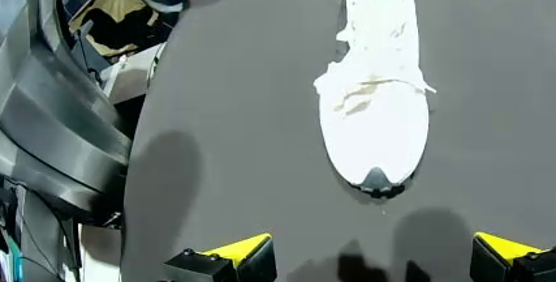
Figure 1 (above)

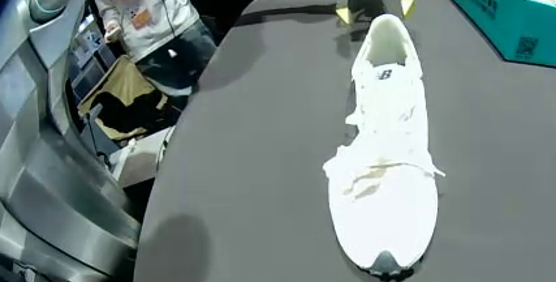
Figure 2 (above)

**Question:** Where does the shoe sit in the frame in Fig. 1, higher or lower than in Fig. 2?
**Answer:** higher

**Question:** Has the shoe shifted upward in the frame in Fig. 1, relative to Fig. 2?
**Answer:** yes

